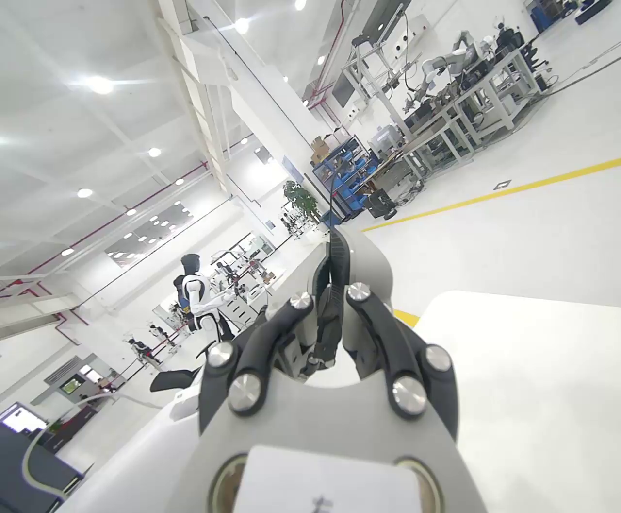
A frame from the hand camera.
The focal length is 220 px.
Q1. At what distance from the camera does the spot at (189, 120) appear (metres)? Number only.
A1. 5.46

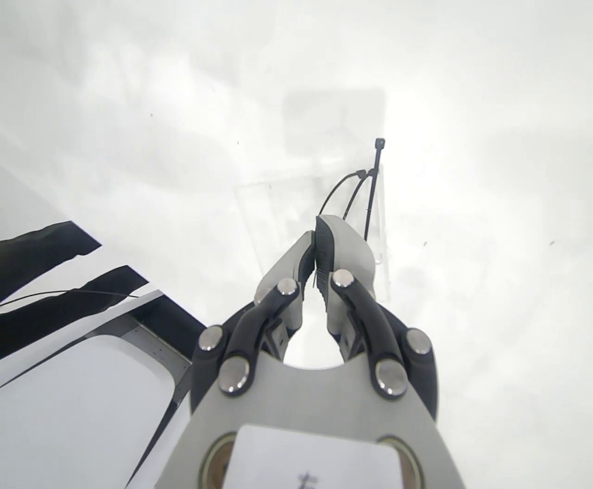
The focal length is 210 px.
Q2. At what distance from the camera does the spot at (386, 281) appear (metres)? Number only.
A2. 0.18

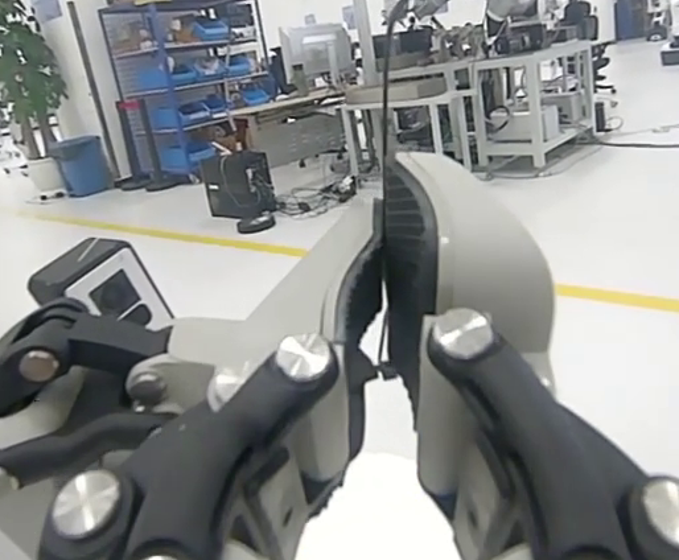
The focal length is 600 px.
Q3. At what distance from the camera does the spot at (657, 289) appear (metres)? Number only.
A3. 2.14

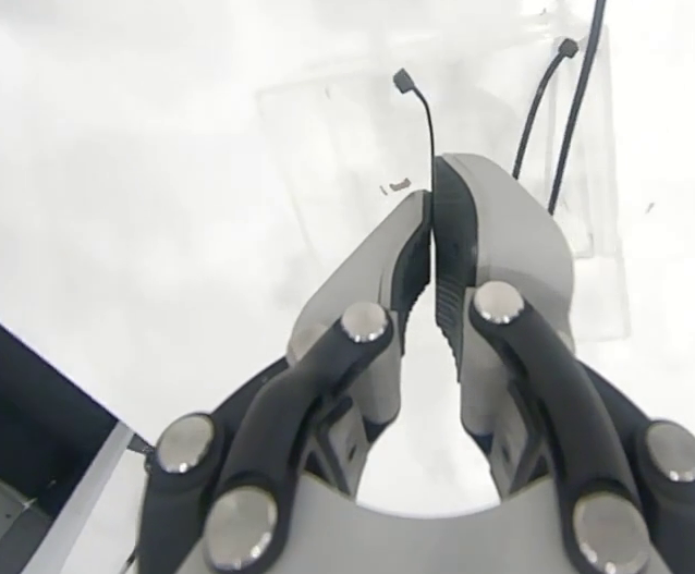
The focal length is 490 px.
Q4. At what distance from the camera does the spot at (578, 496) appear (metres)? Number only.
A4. 0.06

